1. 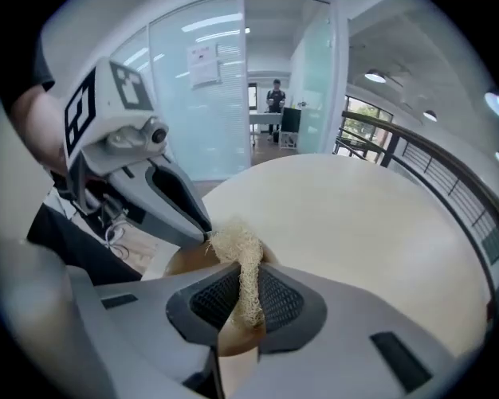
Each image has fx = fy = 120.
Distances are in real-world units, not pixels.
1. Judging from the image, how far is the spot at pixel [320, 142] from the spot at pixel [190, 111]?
That's roughly 5.3 feet.
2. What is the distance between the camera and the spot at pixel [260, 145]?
Approximately 9.7 feet.
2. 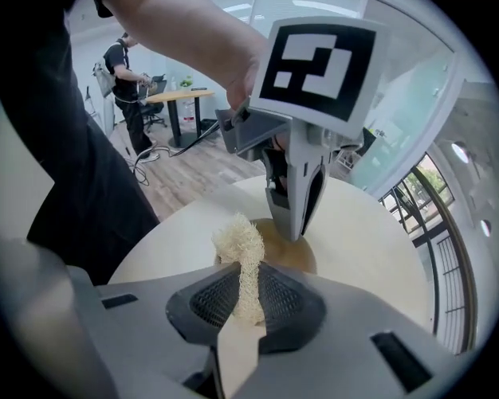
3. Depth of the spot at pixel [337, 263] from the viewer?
Estimated at 0.6 feet.
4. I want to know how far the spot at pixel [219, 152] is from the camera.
5.2 feet.
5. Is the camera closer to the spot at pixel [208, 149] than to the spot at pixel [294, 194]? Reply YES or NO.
NO
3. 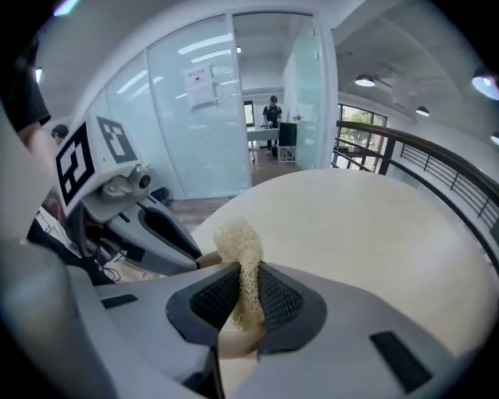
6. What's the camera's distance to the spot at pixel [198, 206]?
Its depth is about 5.3 feet.
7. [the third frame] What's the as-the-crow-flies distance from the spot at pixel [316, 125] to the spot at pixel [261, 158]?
Around 6.7 feet, point to point.
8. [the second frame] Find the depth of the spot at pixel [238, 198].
0.8 feet, roughly.
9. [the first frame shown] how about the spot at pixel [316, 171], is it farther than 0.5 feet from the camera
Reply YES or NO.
YES
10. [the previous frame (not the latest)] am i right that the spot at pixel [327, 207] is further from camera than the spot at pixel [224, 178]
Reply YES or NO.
NO
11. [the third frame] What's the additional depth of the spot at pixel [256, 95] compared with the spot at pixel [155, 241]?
The spot at pixel [256, 95] sits 10.4 feet further back.
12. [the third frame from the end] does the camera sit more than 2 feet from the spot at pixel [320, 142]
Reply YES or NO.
YES
